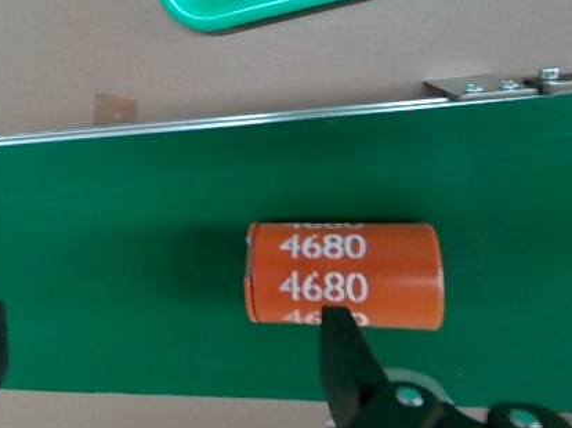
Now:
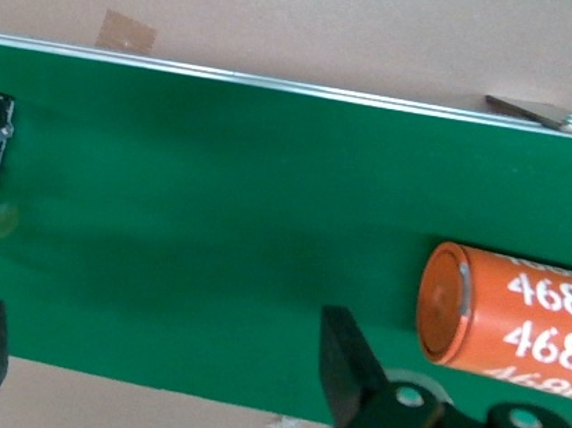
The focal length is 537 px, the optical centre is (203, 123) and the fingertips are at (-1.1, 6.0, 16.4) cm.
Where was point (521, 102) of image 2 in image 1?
[451, 81]
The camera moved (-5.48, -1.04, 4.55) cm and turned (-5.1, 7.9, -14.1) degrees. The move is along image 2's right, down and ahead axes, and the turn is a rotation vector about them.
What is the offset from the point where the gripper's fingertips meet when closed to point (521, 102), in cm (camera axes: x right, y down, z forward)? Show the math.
In image 1: (451, 81)
Lens distortion: small
With the camera's turn undone = (451, 81) rotated by (5.1, -7.9, 14.1) degrees = (376, 87)
Disparity in x = 376 − 521 = -145 px
Pixels from centre = 376 − 203 = 173 px
Depth = (focal length × move right − pixels from centre × move ahead) ÷ disparity = (537 × (-5.48) − 173 × 4.55) ÷ (-145) = (-2942.76 − 787.15) ÷ (-145) = -3729.91 ÷ (-145) = 25.7 cm
Right of the camera ≈ 15.4 cm
Down from the camera ≈ -1.0 cm
From the fingertips = (right, down, depth) − fingertips = (15.4, -1.0, 25.7) − (-1.1, 6.0, 16.4) = (16.5, -7.0, 9.3) cm
If I closed now, would that point be between the fingertips? no
